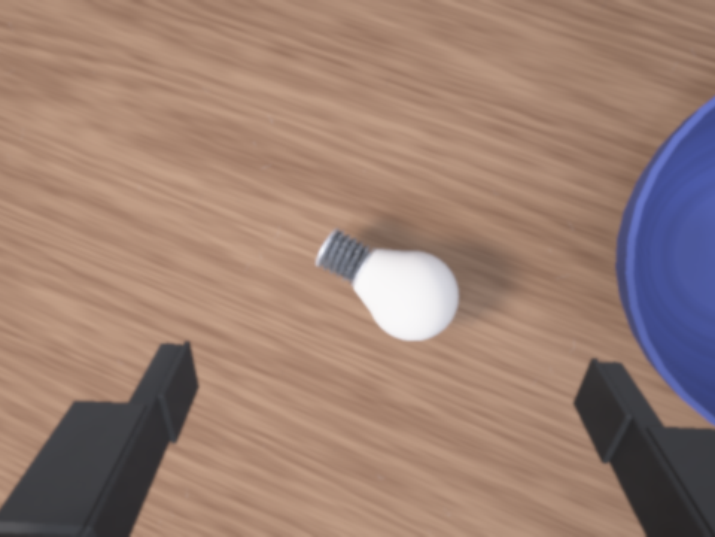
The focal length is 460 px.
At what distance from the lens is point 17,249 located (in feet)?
1.03

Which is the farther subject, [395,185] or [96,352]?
[96,352]

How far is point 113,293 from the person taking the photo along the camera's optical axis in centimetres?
30.9

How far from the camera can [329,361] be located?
295 mm

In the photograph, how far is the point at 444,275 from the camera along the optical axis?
24.4 centimetres

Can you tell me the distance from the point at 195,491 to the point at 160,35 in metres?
0.30

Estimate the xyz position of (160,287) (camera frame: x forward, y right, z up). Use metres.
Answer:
(0.305, -0.132, -0.012)

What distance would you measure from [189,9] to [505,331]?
280 mm

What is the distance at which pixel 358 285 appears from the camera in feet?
0.83

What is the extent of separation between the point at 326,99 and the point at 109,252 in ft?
0.58

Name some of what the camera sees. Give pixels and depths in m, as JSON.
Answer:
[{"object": "bulb", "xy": [395, 285], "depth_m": 0.239}]

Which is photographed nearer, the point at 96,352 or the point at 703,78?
the point at 703,78

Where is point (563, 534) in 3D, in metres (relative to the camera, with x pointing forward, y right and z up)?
(0.285, 0.125, -0.162)

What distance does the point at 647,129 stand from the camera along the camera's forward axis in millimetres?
262

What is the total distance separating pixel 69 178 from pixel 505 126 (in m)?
0.28

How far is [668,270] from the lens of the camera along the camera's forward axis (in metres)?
0.26

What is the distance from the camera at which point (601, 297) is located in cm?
27.2
